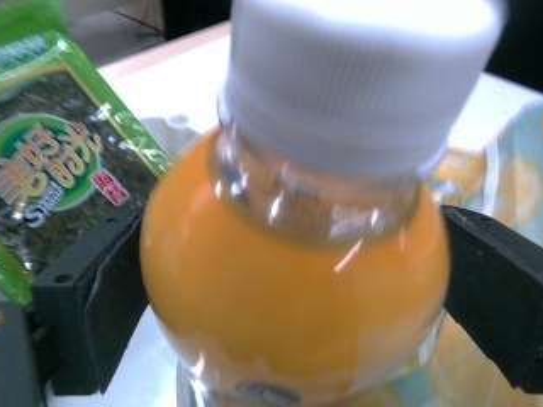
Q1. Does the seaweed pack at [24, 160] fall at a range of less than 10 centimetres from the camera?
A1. No

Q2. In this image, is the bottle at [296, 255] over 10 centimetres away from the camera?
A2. No

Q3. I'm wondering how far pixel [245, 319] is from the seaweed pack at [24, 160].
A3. About 16.5 centimetres

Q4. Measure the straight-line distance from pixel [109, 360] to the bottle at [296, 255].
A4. About 4.4 centimetres

